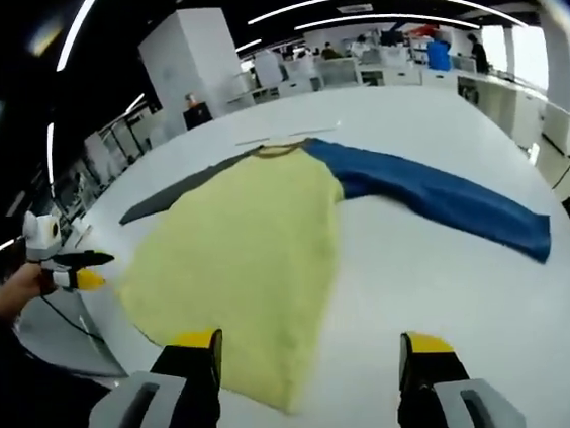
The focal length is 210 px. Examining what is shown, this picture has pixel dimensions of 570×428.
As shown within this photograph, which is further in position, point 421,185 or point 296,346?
point 421,185

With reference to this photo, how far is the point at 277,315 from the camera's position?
6.62 inches

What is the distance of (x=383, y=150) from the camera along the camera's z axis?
1.050 ft

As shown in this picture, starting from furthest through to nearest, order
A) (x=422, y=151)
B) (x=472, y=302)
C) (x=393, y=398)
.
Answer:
(x=422, y=151) > (x=472, y=302) > (x=393, y=398)

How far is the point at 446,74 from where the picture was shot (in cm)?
128.0

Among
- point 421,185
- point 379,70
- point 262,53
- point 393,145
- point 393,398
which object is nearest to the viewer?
point 393,398

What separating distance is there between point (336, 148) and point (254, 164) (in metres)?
0.148

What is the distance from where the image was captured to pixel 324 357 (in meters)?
0.131

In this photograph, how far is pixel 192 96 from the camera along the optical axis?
2364mm

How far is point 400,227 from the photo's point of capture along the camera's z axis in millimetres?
189

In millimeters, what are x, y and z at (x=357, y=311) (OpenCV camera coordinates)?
(56, 76, 149)

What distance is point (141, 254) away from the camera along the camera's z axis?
32.2cm

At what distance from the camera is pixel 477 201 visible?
0.551 ft

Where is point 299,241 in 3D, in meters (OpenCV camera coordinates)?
(0.015, 0.028, 0.216)

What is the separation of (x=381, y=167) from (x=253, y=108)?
933 millimetres

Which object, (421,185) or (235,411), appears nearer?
(235,411)

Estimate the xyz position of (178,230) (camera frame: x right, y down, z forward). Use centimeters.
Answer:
(-17.7, 2.3, 32.3)

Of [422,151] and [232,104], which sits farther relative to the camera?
[232,104]

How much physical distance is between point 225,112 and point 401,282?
3.014 metres

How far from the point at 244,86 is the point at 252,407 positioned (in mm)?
2855

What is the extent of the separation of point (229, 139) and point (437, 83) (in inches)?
80.40

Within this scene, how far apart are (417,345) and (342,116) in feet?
1.791

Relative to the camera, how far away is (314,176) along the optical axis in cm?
28.2
